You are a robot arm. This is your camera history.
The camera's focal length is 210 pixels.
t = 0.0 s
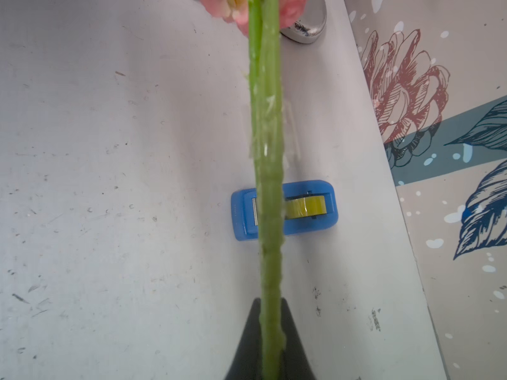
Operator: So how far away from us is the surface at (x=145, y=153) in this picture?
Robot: Estimated at 8.5in.
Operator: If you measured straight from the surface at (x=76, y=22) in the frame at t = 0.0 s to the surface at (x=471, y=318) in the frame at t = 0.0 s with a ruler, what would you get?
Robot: The distance is about 26.3in.
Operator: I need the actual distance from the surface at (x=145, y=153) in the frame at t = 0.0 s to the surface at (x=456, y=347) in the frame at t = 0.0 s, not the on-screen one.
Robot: ~23.3in
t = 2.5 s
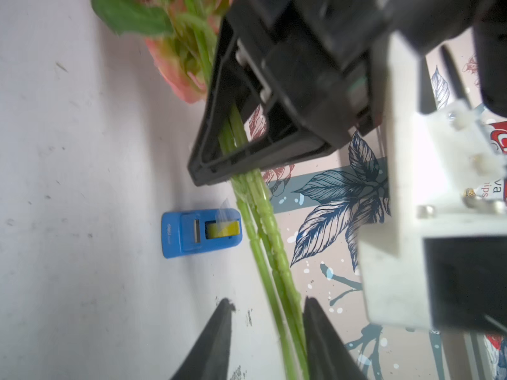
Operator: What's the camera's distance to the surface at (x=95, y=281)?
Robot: Depth: 7.6in.
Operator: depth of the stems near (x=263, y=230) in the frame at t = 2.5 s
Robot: Somewhere near 4.5in.
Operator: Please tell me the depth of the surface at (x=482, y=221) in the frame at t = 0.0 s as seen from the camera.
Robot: The camera is 12.6in from the surface at (x=482, y=221) in the frame at t = 0.0 s.
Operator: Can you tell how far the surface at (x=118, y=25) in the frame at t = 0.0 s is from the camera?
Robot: The camera is 8.9in from the surface at (x=118, y=25) in the frame at t = 0.0 s.
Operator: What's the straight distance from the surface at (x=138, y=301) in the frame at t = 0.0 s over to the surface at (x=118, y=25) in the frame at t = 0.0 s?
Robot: Approximately 9.9in.
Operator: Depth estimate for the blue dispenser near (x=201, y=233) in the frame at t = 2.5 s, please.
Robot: Around 11.0in.
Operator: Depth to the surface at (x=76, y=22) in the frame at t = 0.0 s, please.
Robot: Depth: 8.3in.
